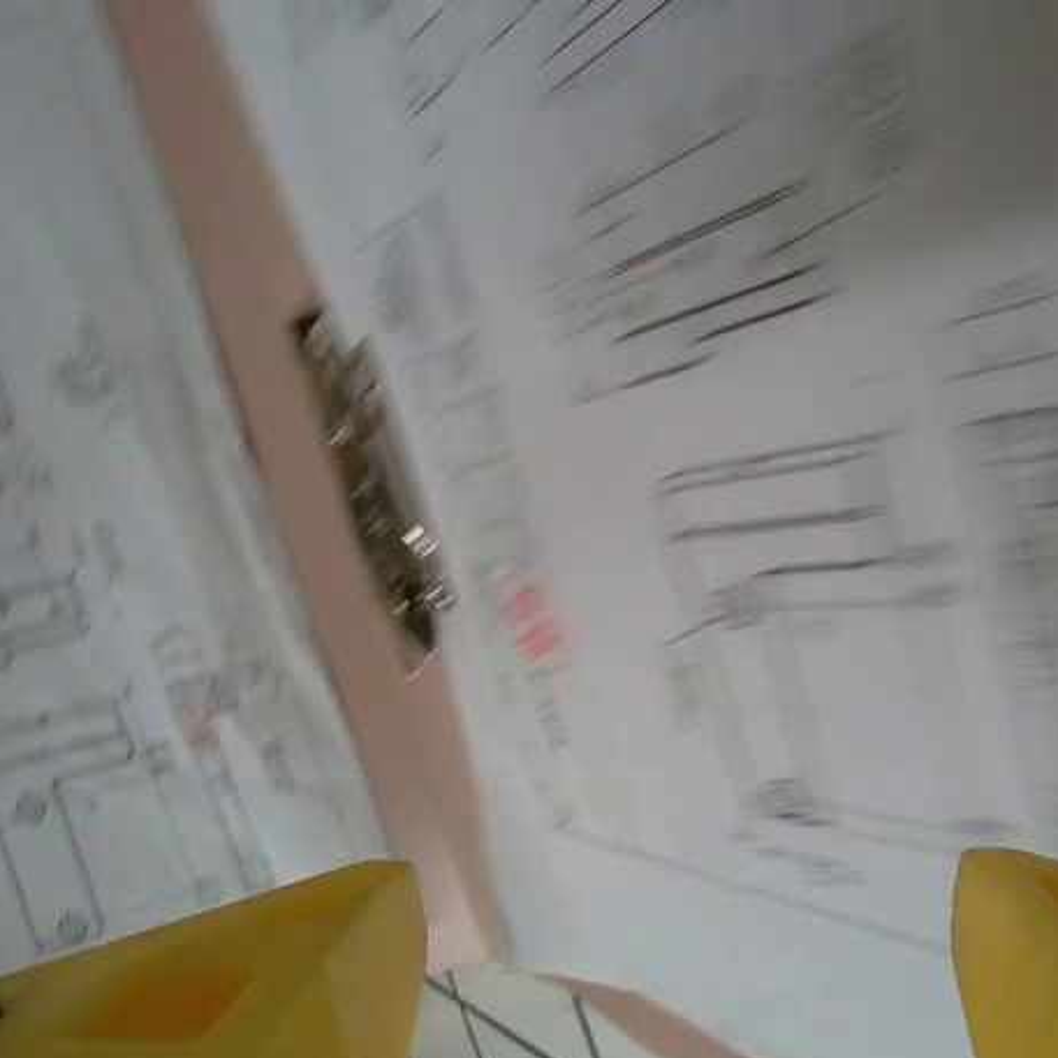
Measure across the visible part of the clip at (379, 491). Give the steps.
Actual size ≈ 9.6 cm
Edges: (316, 308), (434, 650)
Size in pixels = √((434 - 316)² + (650 - 308)²) = 362 px
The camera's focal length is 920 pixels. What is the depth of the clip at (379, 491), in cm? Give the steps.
Distance from the camera = focal length × actual size / size in pixels = 920 × 9.6 / 362 = 24.4 cm
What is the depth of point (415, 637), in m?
0.26
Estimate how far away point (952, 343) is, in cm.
11.1
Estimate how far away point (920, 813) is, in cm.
14.0
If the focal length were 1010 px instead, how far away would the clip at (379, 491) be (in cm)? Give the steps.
Distance from the camera = focal length × actual size / size in pixels = 1010 × 9.6 / 362 = 26.8 cm
